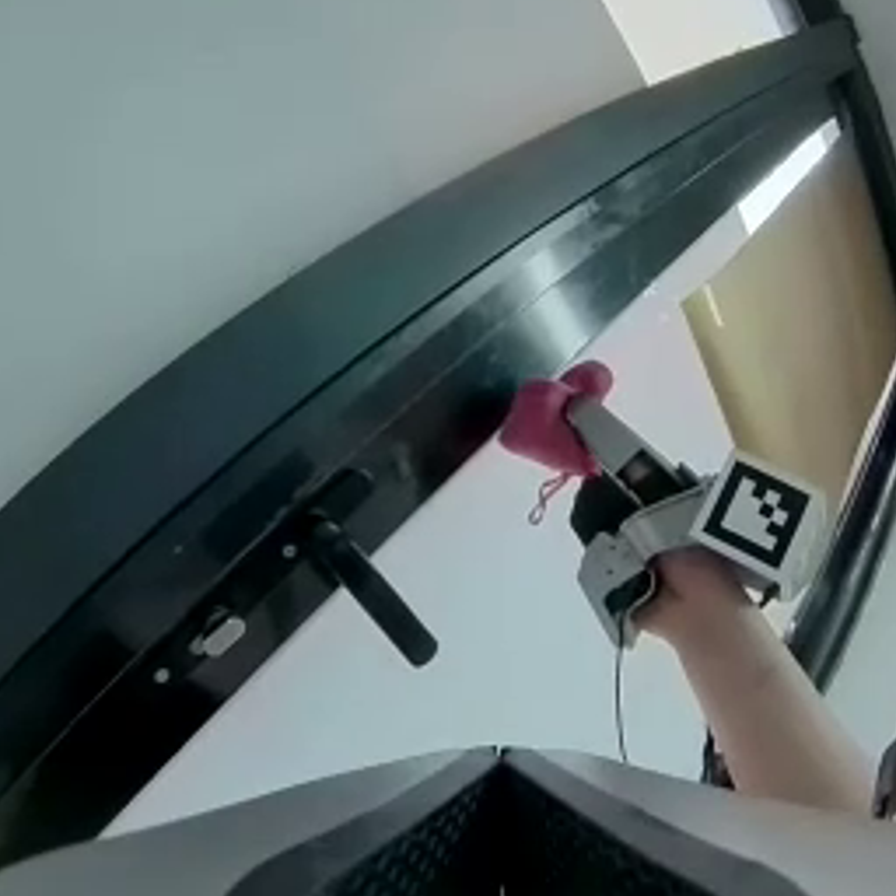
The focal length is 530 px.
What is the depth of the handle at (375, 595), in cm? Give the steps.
True size ~ 11.4 cm
Endpoints: (310, 532), (436, 654)
Size in pixels = sqrt((436 - 310)**2 + (654 - 532)**2) = 175 px
Distance from the camera = focal length * true size / size in pixels = 530 * 11.4 / 175 = 34.5 cm
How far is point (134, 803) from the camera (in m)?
0.28
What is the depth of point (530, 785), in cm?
8.6
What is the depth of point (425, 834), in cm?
7.2
